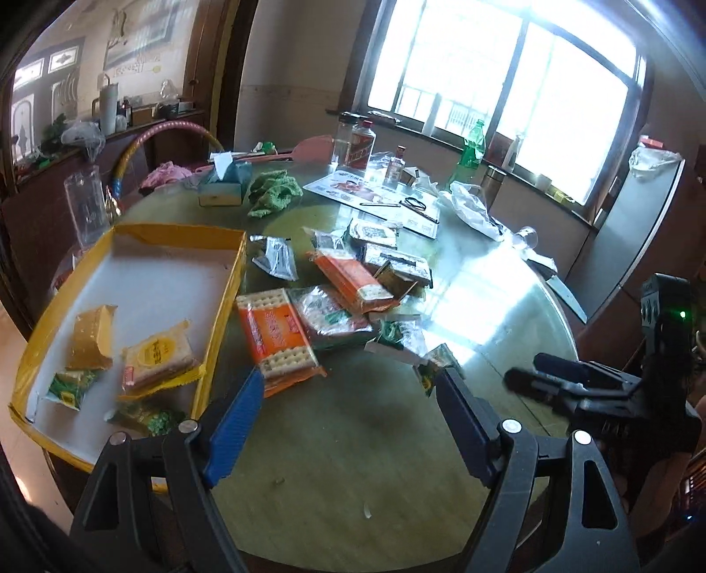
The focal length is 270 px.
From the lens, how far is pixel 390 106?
4.639 feet

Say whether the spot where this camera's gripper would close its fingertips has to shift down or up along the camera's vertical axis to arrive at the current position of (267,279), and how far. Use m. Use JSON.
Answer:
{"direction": "up", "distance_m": 0.059}

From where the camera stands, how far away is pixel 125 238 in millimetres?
292

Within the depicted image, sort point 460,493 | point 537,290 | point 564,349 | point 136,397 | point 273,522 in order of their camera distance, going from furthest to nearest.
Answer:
point 537,290, point 564,349, point 460,493, point 273,522, point 136,397

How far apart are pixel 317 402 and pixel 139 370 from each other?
0.577ft

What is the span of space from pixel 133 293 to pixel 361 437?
0.311m

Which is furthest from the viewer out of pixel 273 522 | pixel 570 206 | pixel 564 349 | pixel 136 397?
pixel 570 206

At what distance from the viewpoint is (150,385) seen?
0.157 m

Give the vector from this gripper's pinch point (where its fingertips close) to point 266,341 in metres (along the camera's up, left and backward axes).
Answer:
(-0.007, 0.078, -0.115)

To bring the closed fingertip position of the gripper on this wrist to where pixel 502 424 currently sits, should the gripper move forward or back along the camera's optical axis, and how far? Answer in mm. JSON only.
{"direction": "back", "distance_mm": 60}

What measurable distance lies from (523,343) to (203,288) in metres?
0.497

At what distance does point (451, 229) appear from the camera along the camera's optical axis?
2.005 feet

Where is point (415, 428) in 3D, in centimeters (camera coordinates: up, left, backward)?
(-14.2, -7.2, -26.6)

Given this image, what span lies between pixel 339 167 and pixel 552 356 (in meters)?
0.764

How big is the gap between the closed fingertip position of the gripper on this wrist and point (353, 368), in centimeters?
18.2

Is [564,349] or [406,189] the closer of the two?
[564,349]

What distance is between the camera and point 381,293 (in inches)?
12.75

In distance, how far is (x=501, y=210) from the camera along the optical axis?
139.9 centimetres

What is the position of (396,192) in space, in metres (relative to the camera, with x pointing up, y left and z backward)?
(0.285, -0.126, -0.693)

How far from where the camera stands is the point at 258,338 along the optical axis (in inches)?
9.68

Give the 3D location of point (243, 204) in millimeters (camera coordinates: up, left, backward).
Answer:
(176, 199, -465)

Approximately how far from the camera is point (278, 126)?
1.550 meters

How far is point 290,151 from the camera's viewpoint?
748 mm

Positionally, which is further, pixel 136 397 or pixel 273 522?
pixel 273 522

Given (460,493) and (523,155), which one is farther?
(523,155)

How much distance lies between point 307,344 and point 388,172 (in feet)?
2.337

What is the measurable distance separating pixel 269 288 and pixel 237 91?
1.737 meters
